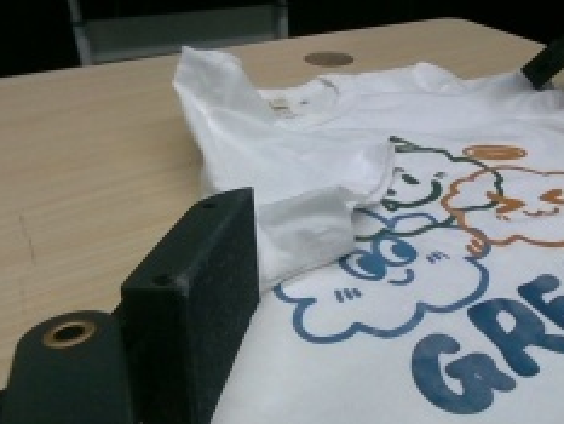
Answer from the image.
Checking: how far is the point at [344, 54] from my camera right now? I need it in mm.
536 millimetres
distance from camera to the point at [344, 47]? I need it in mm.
552 millimetres
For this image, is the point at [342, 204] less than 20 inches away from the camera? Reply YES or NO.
YES
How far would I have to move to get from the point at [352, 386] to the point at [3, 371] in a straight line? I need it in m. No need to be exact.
0.13 metres
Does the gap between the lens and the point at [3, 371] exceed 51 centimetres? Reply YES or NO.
NO
